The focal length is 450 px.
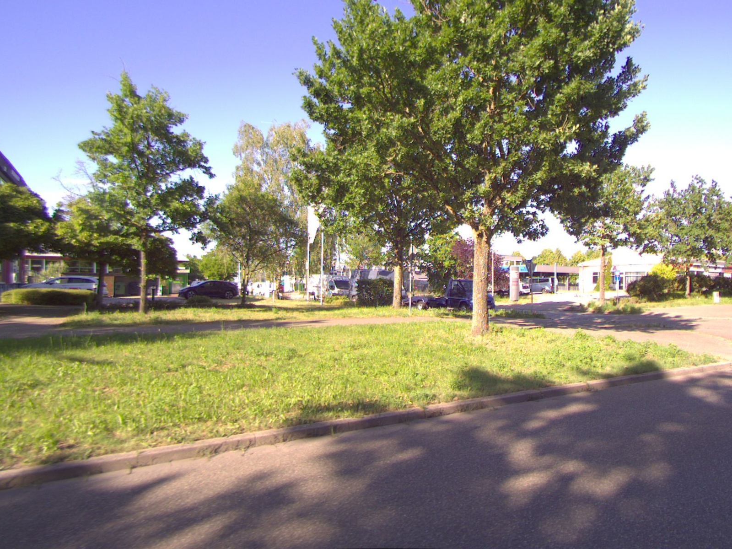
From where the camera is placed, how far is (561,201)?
38.3 ft

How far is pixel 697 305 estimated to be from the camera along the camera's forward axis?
87.8ft

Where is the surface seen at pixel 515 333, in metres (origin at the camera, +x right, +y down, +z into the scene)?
(3.81, 1.45, 11.24)

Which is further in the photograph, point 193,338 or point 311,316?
point 311,316

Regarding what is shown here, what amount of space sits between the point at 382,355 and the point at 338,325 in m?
4.91

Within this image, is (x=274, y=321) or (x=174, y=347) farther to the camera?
(x=274, y=321)

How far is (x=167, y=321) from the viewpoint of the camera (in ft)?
46.7

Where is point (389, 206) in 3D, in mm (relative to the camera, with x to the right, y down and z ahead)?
(1179, -3293, 22631)

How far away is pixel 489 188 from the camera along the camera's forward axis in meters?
11.9

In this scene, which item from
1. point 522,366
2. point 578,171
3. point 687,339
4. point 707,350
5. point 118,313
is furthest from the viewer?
point 118,313

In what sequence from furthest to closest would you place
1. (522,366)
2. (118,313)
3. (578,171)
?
(118,313) > (578,171) > (522,366)

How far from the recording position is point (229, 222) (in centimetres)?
1789

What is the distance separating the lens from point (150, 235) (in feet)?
64.6

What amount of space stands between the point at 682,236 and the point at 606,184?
12.4 metres

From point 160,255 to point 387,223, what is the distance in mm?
9727

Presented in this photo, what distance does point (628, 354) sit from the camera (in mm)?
8656

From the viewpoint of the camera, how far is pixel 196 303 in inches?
833

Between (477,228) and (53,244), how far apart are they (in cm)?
1549

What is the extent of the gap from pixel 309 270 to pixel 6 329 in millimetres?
22705

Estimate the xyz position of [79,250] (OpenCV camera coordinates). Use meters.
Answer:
(-10.88, -0.89, 17.85)

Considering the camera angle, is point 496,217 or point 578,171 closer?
point 578,171

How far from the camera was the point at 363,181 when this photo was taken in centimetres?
1501

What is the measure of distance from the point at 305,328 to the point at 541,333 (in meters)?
6.47
